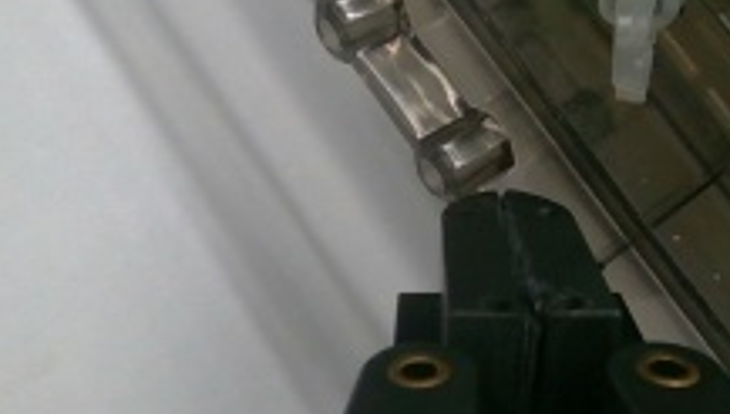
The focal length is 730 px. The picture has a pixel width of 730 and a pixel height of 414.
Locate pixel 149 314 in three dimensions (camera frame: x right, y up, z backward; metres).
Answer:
(-0.039, -0.020, -0.139)

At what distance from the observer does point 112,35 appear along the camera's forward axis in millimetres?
157

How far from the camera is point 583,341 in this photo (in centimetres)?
7.2

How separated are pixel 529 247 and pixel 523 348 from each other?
16mm

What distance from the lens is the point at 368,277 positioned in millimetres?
147

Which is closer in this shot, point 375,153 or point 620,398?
point 620,398

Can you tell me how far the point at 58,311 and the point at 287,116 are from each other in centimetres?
5.7

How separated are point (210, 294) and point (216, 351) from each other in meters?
0.011

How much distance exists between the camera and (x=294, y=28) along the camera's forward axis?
0.164m

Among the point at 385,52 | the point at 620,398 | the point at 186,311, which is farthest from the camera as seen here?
the point at 186,311

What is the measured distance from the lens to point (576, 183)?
15.9cm

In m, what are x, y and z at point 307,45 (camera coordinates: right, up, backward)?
(-0.012, 0.036, -0.163)

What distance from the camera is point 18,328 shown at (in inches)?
5.32

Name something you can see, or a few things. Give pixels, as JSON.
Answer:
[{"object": "clear bar handle", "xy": [408, 89]}]

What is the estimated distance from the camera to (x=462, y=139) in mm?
104

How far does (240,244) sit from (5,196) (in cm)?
4.4

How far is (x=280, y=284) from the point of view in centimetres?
14.4

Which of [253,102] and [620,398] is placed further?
[253,102]
